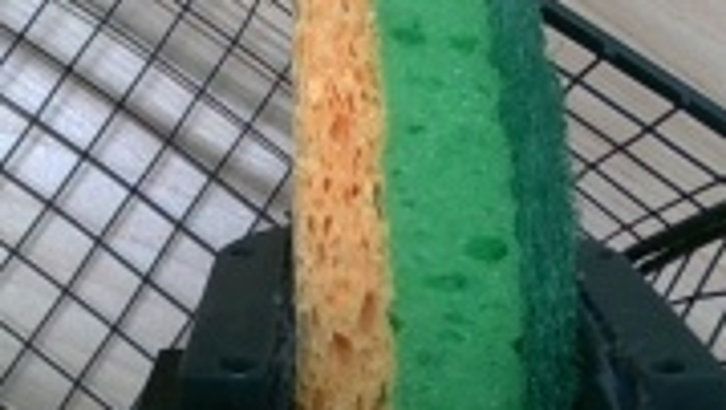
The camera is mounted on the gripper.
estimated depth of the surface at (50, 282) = 0.178m
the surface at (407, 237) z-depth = 0.075m
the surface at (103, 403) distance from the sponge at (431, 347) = 0.119m
